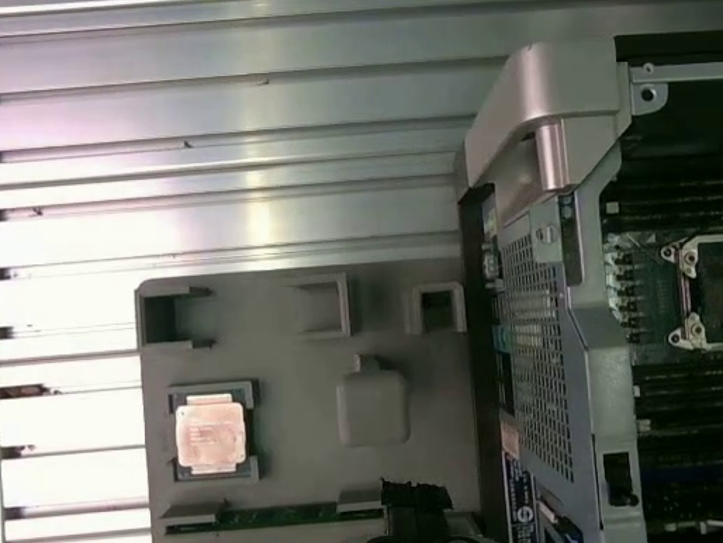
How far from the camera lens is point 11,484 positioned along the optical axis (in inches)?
14.45

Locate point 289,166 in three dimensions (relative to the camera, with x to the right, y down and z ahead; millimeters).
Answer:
(-49, -71, 383)

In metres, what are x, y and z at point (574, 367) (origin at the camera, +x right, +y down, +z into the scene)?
(0.084, 0.038, 0.215)

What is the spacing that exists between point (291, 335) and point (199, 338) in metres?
0.061

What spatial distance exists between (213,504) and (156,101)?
271 mm

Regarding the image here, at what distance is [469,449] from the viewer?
1.177 ft

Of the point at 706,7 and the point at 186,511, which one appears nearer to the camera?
the point at 186,511

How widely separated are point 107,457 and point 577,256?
32.1cm

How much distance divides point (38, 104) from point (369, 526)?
35.9 centimetres

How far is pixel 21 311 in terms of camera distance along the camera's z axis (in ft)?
1.237

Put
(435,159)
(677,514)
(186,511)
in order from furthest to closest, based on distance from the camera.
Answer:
(435,159), (186,511), (677,514)

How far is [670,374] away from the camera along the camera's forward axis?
0.349 meters

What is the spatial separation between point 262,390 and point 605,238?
0.244m

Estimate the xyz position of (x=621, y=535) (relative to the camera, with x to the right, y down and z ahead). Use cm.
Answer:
(9.6, 9.8, 19.8)

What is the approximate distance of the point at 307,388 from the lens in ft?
1.194

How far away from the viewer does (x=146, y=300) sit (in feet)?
1.104

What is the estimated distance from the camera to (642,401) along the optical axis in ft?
1.138

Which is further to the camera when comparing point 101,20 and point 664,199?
point 101,20

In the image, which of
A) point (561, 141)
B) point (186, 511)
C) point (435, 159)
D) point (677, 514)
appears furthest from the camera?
point (435, 159)

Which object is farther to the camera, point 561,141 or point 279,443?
point 279,443

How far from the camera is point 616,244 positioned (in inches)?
14.11

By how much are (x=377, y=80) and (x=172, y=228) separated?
0.172 metres

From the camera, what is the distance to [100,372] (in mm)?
373
